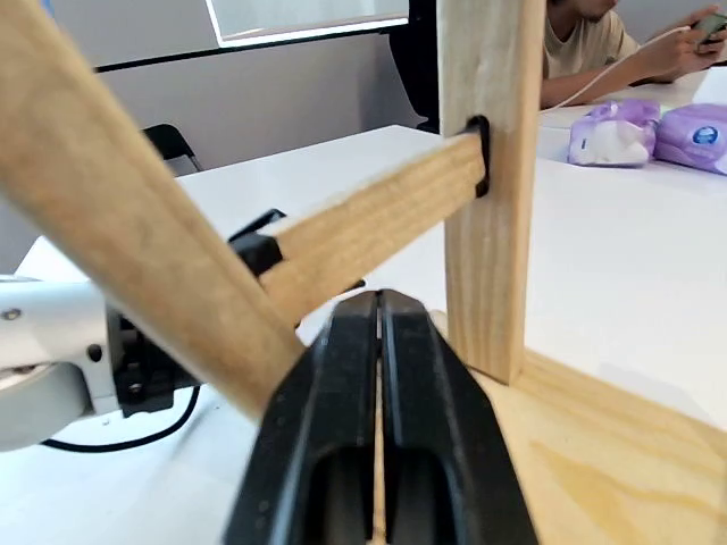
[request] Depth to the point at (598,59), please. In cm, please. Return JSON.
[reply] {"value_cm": 97.0}
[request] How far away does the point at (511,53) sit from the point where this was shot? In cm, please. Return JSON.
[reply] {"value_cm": 11.9}
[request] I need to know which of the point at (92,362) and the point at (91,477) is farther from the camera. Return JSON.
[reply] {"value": "point at (91,477)"}
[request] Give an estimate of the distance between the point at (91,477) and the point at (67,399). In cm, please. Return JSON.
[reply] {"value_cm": 8.1}
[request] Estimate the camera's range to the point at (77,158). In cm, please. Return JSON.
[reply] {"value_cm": 6.4}
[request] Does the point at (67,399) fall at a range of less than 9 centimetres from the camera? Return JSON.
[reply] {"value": false}
